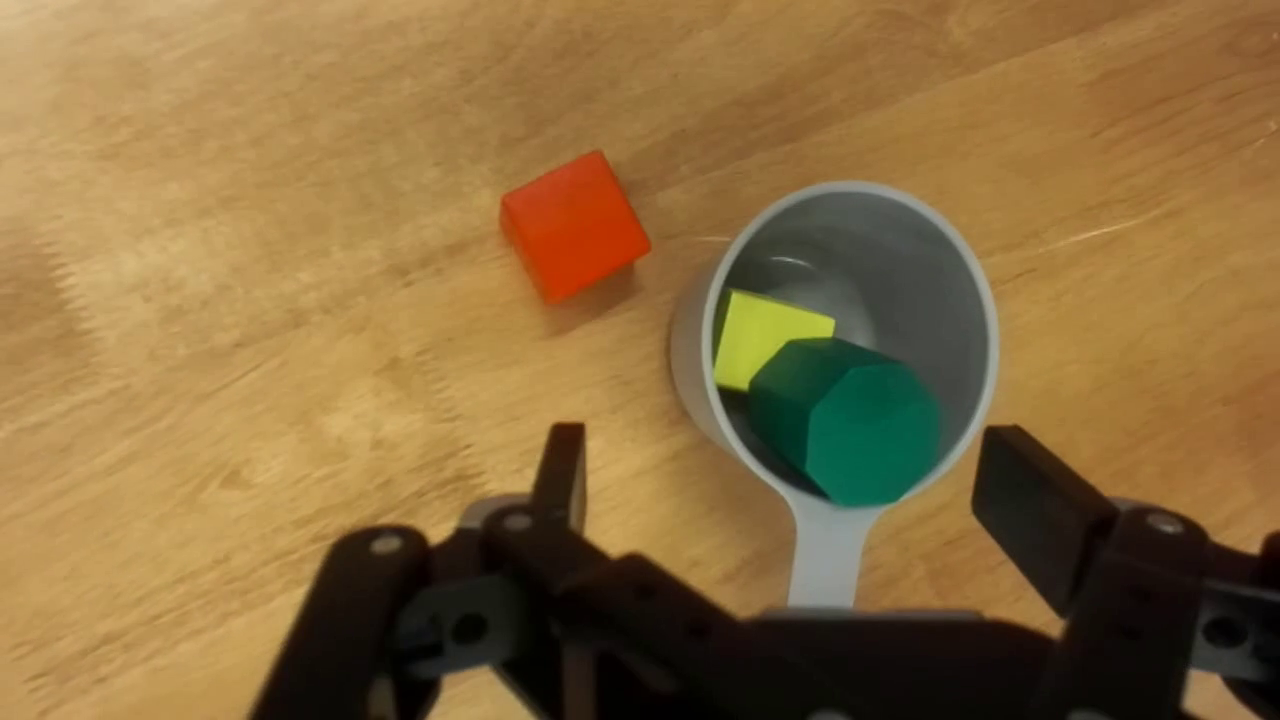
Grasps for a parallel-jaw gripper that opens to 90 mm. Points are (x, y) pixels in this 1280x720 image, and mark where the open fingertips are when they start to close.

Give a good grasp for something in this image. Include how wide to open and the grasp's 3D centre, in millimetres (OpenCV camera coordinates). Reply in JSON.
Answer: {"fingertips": [[487, 278], [643, 197]], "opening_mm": 56, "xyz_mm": [-24, -40, 228]}

